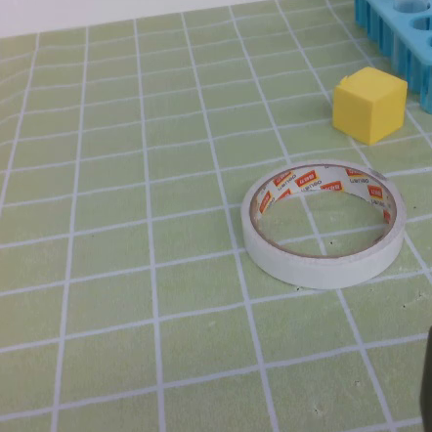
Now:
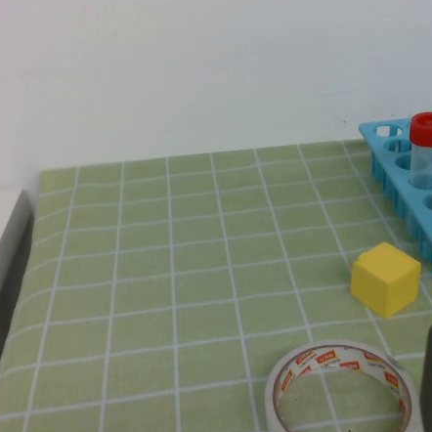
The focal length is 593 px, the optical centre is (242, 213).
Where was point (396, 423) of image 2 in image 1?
[381, 233]
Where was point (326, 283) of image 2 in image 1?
[307, 120]
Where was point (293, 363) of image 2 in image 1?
[271, 183]
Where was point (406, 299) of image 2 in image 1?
[391, 124]
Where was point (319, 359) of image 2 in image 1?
[299, 181]
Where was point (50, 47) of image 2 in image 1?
out of view
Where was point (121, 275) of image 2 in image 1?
[88, 125]
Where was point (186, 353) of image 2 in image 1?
[158, 188]
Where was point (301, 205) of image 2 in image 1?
[280, 53]
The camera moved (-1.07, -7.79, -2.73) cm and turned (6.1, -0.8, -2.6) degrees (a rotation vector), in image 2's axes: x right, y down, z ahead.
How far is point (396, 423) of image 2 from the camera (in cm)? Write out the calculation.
Match in image 1: (381, 233)
Lens distortion: small
With the camera's turn undone = (381, 233) rotated by (-6.1, 0.8, 2.6) degrees = (389, 303)
Disparity in y = 303 - 423 = -120 px
Pixels from centre = 303 - 213 = 90 px
Depth = (focal length * move down - pixels from centre * move ahead) / disparity = (593 * (-7.79) - 90 * (-2.73)) / (-120) = (-4619.47 - (-245.7)) / (-120) = -4373.77 / (-120) = 36.4 cm
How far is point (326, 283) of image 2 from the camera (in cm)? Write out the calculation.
Match in image 1: (307, 120)
Lens distortion: small
With the camera's turn undone = (307, 120) rotated by (-6.1, 0.8, 2.6) degrees = (317, 187)
Disparity in y = 187 - 283 = -96 px
Pixels from centre = 187 - 213 = -26 px
Depth = (focal length * move down - pixels from centre * move ahead) / disparity = (593 * (-7.79) - (-26) * (-2.73)) / (-96) = (-4619.47 - 70.98) / (-96) = -4690.45 / (-96) = 48.9 cm
